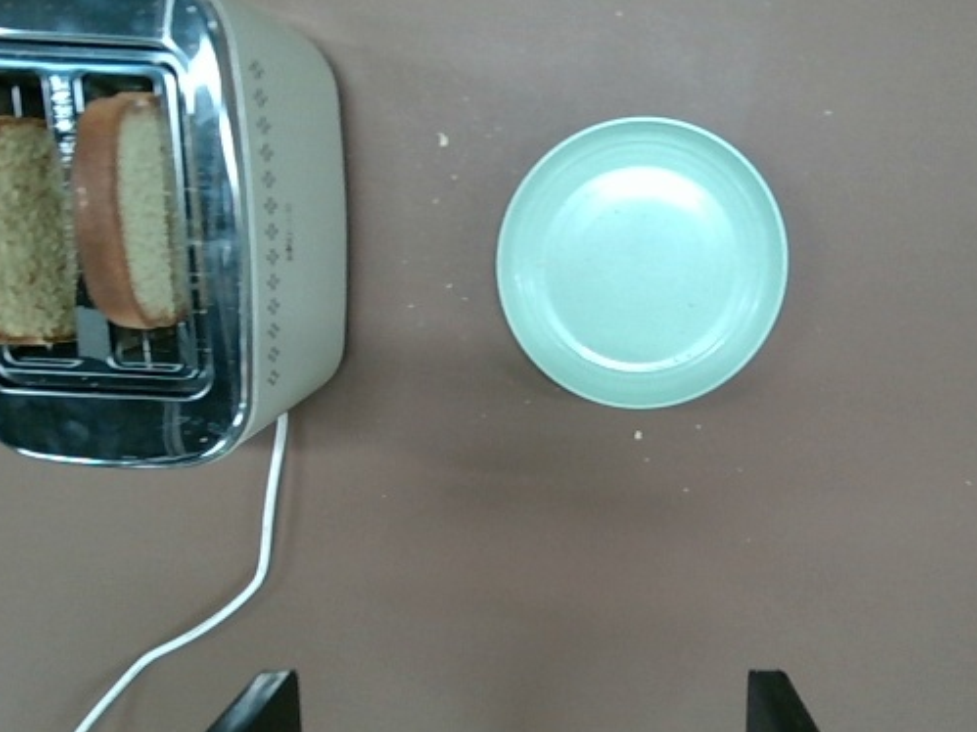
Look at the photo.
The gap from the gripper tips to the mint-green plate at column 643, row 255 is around 41 cm.
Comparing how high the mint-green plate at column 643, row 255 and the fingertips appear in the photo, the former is higher.
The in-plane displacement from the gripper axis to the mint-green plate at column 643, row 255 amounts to 6 cm right and 13 cm up.
